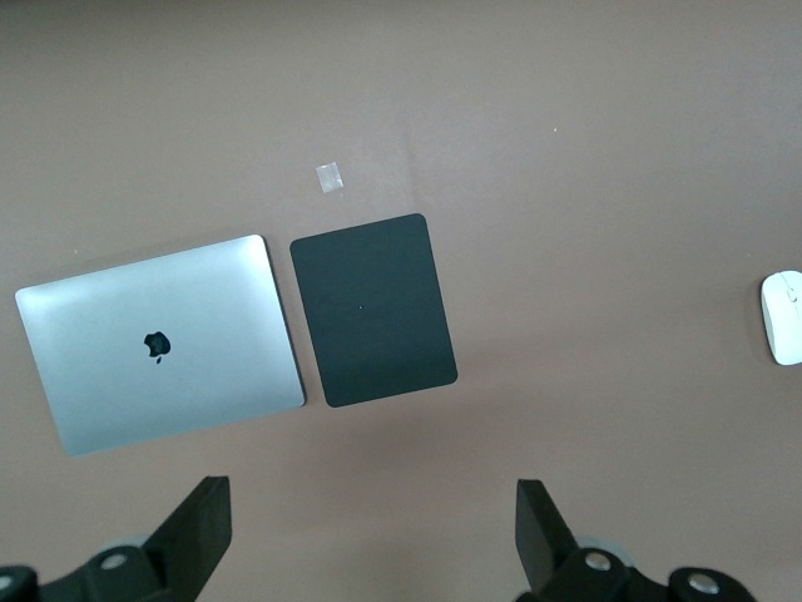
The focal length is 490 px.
> Which side of the silver laptop seen at (166, 345), left or right in the camera view, faces away from the white mouse seen at (783, 285)?
Left
> After swapping the white mouse seen at (783, 285) with the silver laptop seen at (166, 345), is the silver laptop seen at (166, 345) on the right or left side of the white mouse seen at (783, 285), as seen by the camera?
Right
